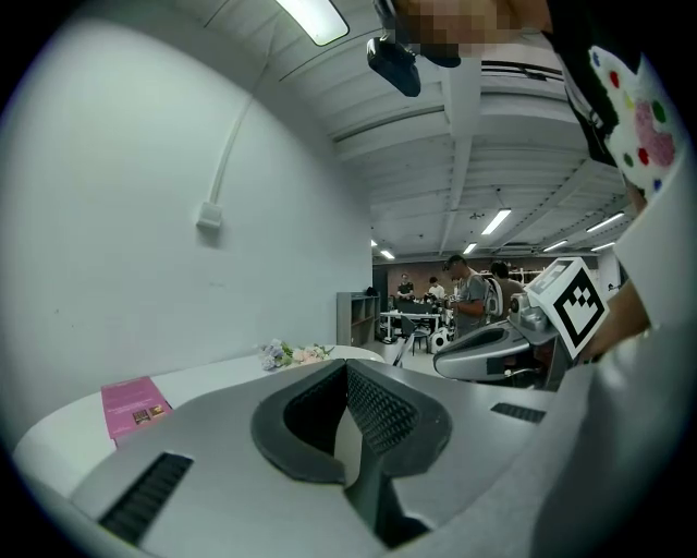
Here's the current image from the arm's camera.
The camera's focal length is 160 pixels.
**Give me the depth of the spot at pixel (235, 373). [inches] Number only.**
17.6

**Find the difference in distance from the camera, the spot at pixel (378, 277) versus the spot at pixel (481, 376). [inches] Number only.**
84.7

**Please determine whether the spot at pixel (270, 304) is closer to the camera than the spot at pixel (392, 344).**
Yep.

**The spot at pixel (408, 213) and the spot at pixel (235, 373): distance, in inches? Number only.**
127.0

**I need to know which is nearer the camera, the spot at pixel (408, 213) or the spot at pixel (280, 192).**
spot at pixel (280, 192)

